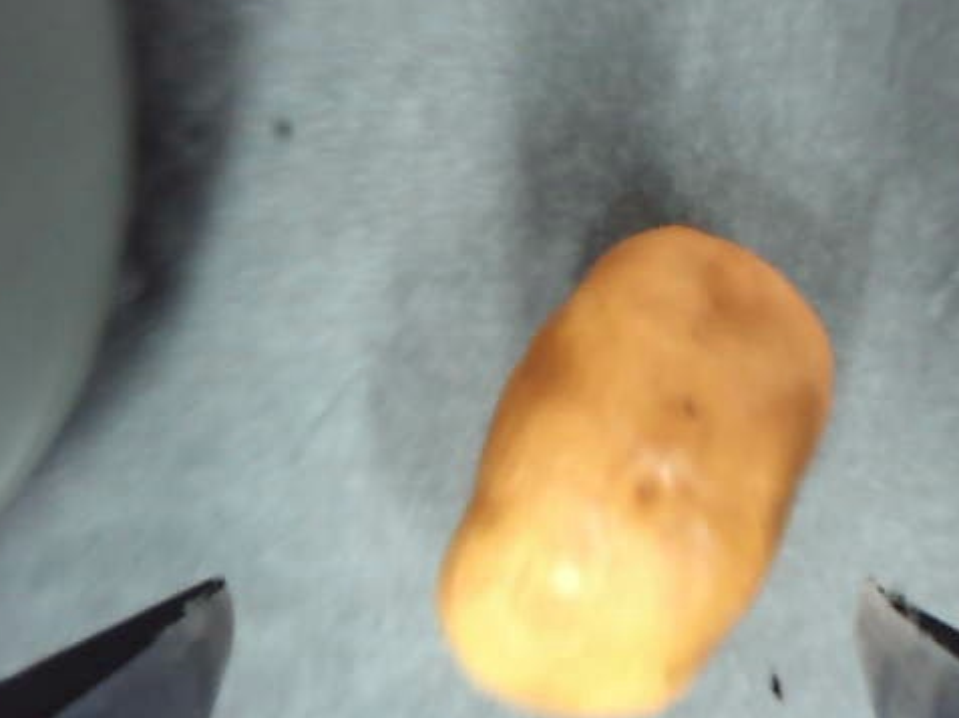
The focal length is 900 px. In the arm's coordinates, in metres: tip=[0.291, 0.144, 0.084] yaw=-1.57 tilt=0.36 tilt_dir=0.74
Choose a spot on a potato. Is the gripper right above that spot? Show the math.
Potato: pixel (640, 479)
Where the gripper would land: (586, 574)
Gap right in the image ~ 0.008 m
Gap up in the image ~ 0.016 m
Image right, in the arm's axes = (cos(yaw), sin(yaw)) = (cos(-1.57), sin(-1.57)) = (0.001, -1.000)
Image up, in the arm's axes = (-sin(yaw), cos(yaw)) = (1.000, 0.001)
Move = gap right * image right + gap up * image up = 0.008 * (0.001, -1.000) + 0.016 * (1.000, 0.001) = (0.016, -0.008) m
New position = tip + move = (0.291, 0.144) + (0.016, -0.008) = (0.307, 0.136) m
Distance to move = sqrt(0.016**2 + (-0.008)**2) = 0.018 m
Lined up (within 0.02 m)? 0.018 < 0.02, so yes
